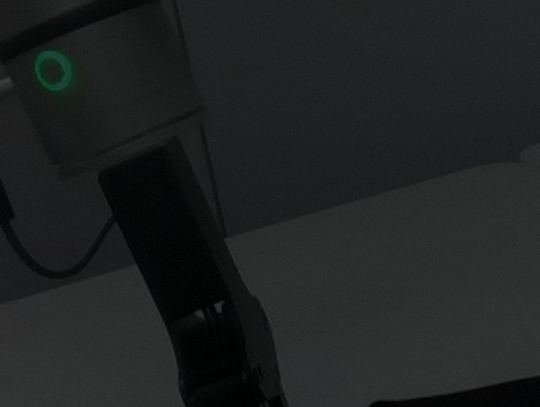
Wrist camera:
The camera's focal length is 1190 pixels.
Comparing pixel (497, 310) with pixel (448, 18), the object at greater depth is pixel (448, 18).
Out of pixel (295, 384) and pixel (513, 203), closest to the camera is pixel (295, 384).
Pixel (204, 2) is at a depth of 87.1 centimeters.
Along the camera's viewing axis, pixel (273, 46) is 89.3 centimeters out.
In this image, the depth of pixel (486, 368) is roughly 55.4 centimeters.
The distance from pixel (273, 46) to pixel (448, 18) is 14.3 centimeters.
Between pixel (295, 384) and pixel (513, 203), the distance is 27.2 centimeters.
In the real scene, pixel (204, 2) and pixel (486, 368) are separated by 41.5 centimeters, point to point.
